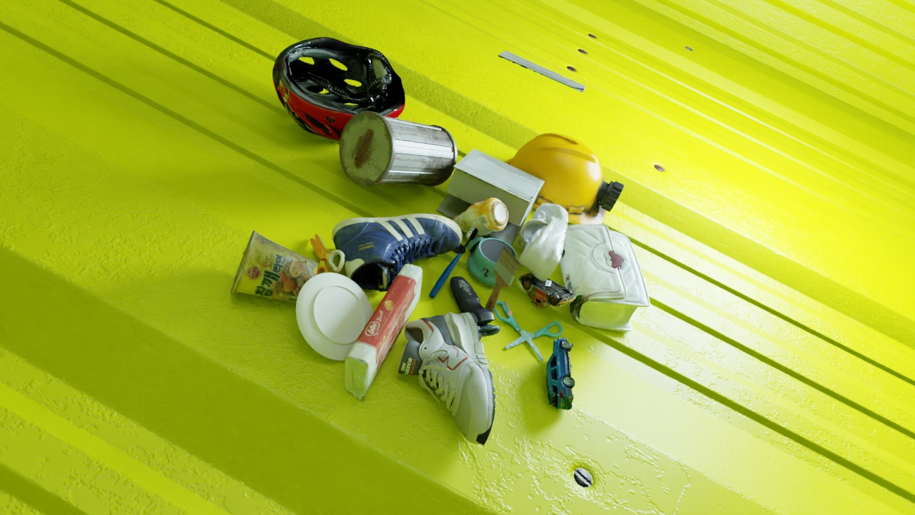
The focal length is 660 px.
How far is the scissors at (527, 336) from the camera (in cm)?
112.8
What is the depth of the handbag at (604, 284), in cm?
122.6
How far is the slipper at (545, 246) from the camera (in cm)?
123.5
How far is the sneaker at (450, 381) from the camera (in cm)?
95.9
